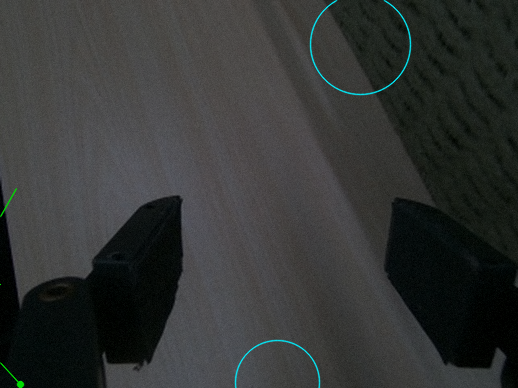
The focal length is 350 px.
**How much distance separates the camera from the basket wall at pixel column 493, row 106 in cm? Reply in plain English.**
Around 12.7 cm.

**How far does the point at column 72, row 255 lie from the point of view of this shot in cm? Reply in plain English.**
Roughly 20.5 cm.

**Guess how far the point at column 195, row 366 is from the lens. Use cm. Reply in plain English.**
I'd estimate 18.1 cm.

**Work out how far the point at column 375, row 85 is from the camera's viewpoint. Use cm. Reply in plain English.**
Approximately 21.0 cm.

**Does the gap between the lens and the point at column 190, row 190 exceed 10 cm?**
Yes

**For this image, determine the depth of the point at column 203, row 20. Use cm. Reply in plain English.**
It's roughly 24.4 cm from the lens.

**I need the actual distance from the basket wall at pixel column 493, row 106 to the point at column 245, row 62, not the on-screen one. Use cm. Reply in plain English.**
14.9 cm or so.

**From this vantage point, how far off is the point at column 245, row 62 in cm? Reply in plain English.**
Roughly 23.1 cm.

